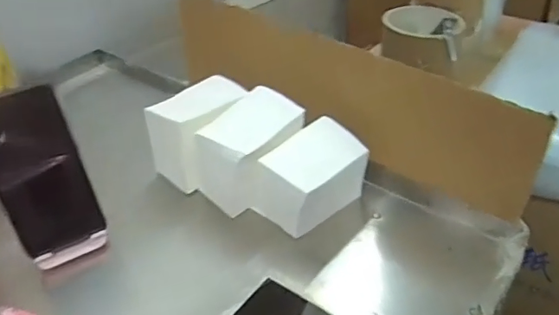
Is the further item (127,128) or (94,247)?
(127,128)

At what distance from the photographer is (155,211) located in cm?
59.4

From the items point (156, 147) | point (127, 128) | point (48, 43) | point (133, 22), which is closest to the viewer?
point (156, 147)

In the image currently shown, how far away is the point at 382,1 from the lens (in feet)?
4.170

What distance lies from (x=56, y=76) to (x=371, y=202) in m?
0.550

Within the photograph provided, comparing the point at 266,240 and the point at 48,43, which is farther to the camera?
the point at 48,43

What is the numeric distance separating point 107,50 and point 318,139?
495 millimetres

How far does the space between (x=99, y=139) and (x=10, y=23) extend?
0.731 ft

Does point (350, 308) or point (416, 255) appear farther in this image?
point (416, 255)

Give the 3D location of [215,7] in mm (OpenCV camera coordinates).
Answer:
(-82, -195, 646)

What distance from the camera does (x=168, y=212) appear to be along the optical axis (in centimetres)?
59.2

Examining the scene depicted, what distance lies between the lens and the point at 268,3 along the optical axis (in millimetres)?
1176

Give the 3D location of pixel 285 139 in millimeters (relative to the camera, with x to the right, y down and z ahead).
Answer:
(7, -19, 522)

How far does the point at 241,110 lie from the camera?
21.15 inches

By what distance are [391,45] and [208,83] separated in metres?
0.226

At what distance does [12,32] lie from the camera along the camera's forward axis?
745mm

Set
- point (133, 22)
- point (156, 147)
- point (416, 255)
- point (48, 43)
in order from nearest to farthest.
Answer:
point (416, 255) < point (156, 147) < point (48, 43) < point (133, 22)

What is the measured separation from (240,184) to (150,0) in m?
0.521

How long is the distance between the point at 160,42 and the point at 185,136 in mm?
455

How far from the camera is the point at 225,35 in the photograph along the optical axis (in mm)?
666

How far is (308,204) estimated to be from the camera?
1.604 ft

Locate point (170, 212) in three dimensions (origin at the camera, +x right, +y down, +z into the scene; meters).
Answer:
(-0.124, 0.062, 0.593)

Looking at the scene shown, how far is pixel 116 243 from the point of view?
566mm
